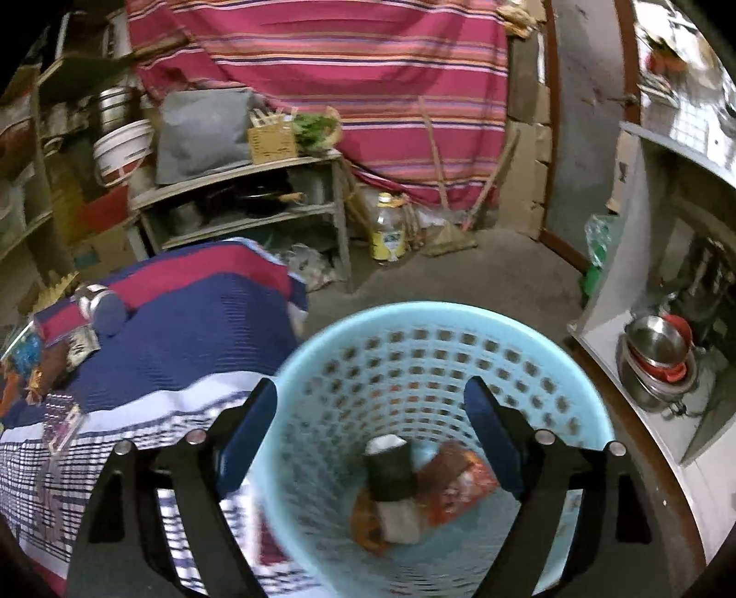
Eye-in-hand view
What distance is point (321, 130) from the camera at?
Point (321, 130) sits about 92.4 centimetres away.
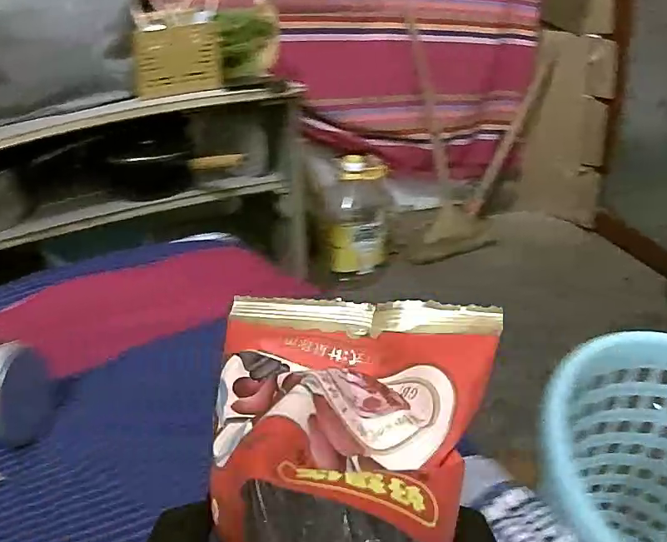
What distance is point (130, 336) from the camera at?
Point (130, 336) sits about 31.9 centimetres away.
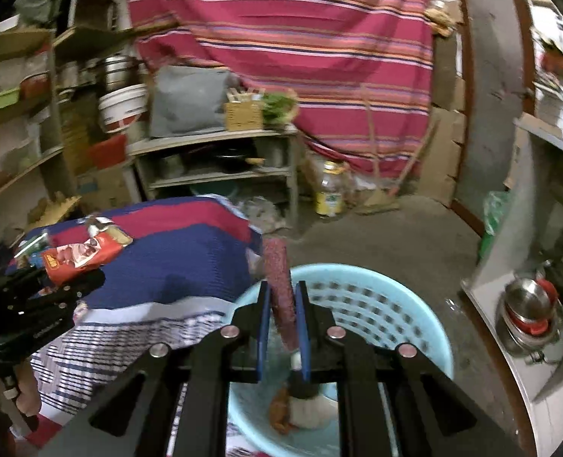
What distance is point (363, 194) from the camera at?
Point (363, 194) sits about 142.9 centimetres away.
